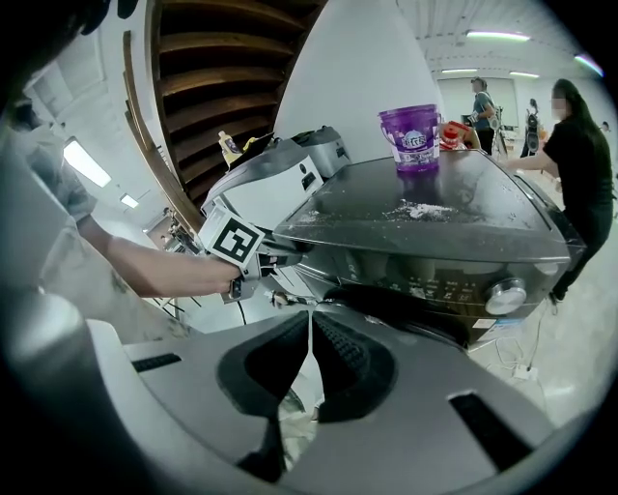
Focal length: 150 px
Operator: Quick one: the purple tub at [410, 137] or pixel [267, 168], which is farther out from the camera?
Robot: Pixel [267, 168]
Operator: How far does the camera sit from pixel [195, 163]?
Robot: Around 114 cm
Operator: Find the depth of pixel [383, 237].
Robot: Around 22 cm
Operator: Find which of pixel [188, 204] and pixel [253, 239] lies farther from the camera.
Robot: Pixel [188, 204]
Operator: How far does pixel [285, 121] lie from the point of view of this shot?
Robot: Around 147 cm
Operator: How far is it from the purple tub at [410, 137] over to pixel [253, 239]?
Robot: Around 45 cm
